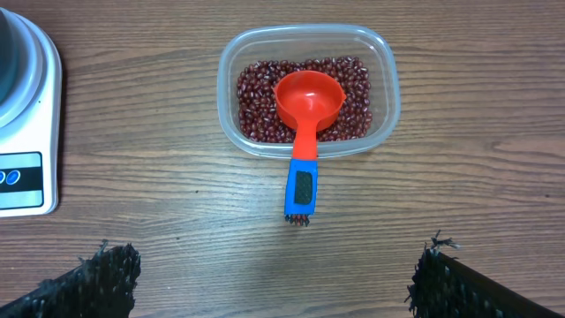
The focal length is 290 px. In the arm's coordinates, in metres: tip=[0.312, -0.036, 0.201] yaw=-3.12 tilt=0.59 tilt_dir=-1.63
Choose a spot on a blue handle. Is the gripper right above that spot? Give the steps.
Blue handle: at (301, 182)
Spot straight below the gripper: (271, 223)
Error right in the picture ≈ 0.022 m
Error up in the picture ≈ 0.037 m
Picture right, in the arm's axes = (cos(yaw), sin(yaw)) = (cos(-3.12), sin(-3.12)) = (-1.000, -0.022)
Picture up, in the arm's axes = (-sin(yaw), cos(yaw)) = (0.022, -1.000)
Move = error right · picture right + error up · picture up = 0.022 · (-1.000, -0.022) + 0.037 · (0.022, -1.000) = (-0.021, -0.037) m
Target = tip + move = (0.312, -0.036) + (-0.021, -0.037) = (0.291, -0.073) m
Distance to move = √((-0.021)² + (-0.037)²) = 0.043 m
Lined up (within 0.02 m)? 0.043 ≥ 0.02, so no
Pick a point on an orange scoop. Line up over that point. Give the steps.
Orange scoop: at (309, 92)
Spot straight below the gripper: (271, 223)
Error right in the picture ≈ 0.038 m
Error up in the picture ≈ 0.133 m
Picture right, in the arm's axes = (cos(yaw), sin(yaw)) = (cos(-3.12), sin(-3.12)) = (-1.000, -0.022)
Picture up, in the arm's axes = (-sin(yaw), cos(yaw)) = (0.022, -1.000)
Move = error right · picture right + error up · picture up = 0.038 · (-1.000, -0.022) + 0.133 · (0.022, -1.000) = (-0.035, -0.134) m
Target = tip + move = (0.312, -0.036) + (-0.035, -0.134) = (0.277, -0.170) m
Distance to move = √((-0.035)² + (-0.134)²) = 0.138 m
Lined up to begin with (within 0.02 m)? 0.138 ≥ 0.02, so no
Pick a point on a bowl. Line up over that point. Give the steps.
Bowl: at (298, 42)
Spot straight below the gripper: (271, 223)
Error right in the picture ≈ 0.024 m
Error up in the picture ≈ 0.170 m
Picture right, in the arm's axes = (cos(yaw), sin(yaw)) = (cos(-3.12), sin(-3.12)) = (-1.000, -0.022)
Picture up, in the arm's axes = (-sin(yaw), cos(yaw)) = (0.022, -1.000)
Move = error right · picture right + error up · picture up = 0.024 · (-1.000, -0.022) + 0.170 · (0.022, -1.000) = (-0.020, -0.171) m
Target = tip + move = (0.312, -0.036) + (-0.020, -0.171) = (0.292, -0.207) m
Distance to move = √((-0.020)² + (-0.171)²) = 0.172 m
Lined up to begin with (within 0.02 m)? 0.172 ≥ 0.02, so no
